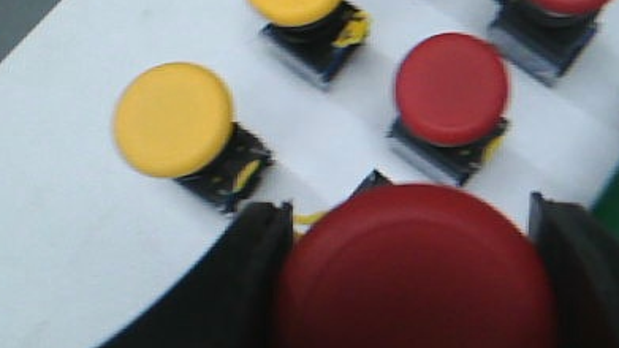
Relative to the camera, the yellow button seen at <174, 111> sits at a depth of 9.8 inches.
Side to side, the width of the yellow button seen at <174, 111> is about 1.5 inches.
